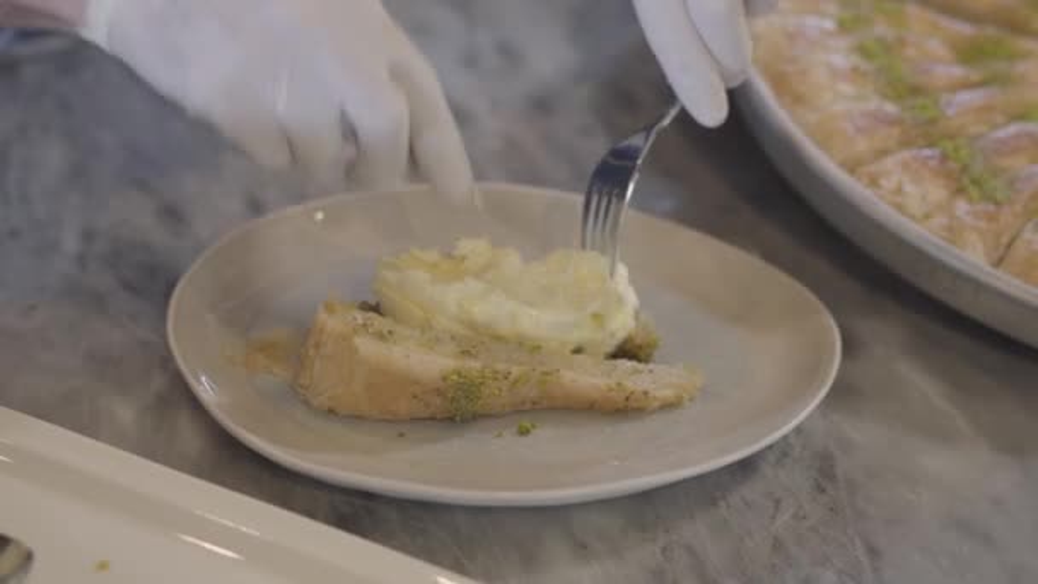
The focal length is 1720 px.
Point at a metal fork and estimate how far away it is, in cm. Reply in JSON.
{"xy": [617, 188], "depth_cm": 69.1}
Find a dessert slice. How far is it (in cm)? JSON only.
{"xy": [463, 374], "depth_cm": 61.1}
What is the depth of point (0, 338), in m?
0.644
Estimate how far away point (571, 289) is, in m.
0.648
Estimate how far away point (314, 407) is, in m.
0.612
